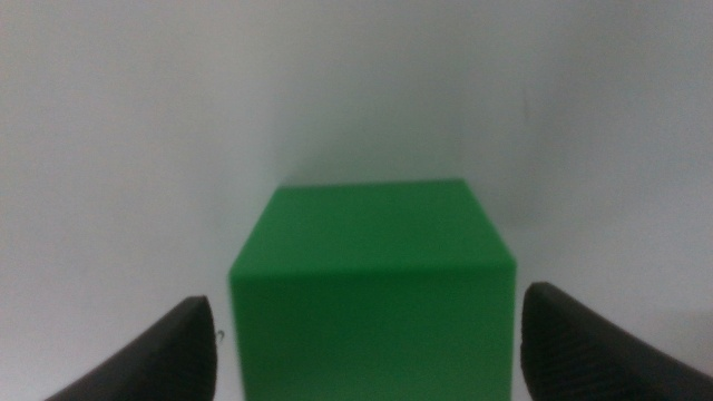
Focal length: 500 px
**What's the z-distance of the spot at pixel column 474, row 283 from the camera (inches)? Roughly is fine. Write numbers in words.**
Four inches

**Which is nearer in depth, the spot at pixel column 158, row 306 or the spot at pixel column 362, row 365?**
The spot at pixel column 362, row 365

**Depth reading at the spot at pixel column 335, row 33 (inches)? Roughly is fine. Write numbers in words.**
Five inches

**what is distance of the spot at pixel column 406, row 227 to the camera
I need it in inches. Roughly is fine. Write numbers in words.**
Four inches

